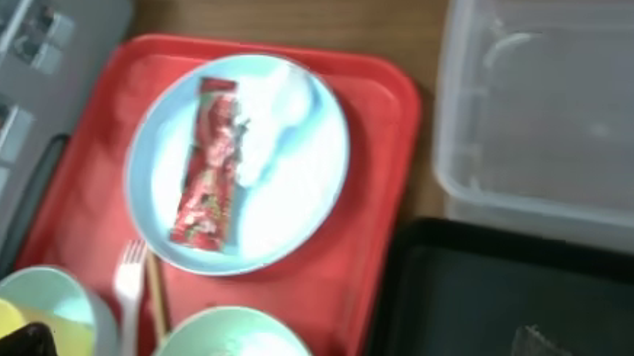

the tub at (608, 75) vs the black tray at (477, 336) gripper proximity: black tray
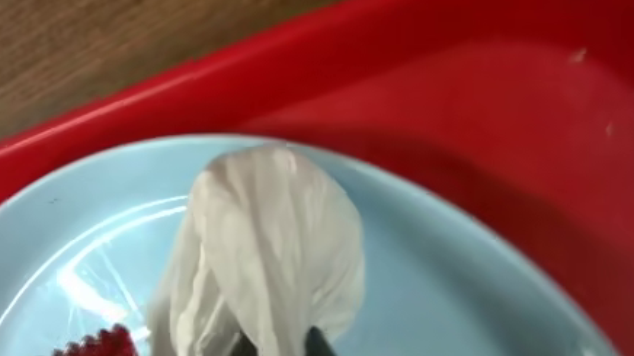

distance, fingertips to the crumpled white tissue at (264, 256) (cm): 2.1
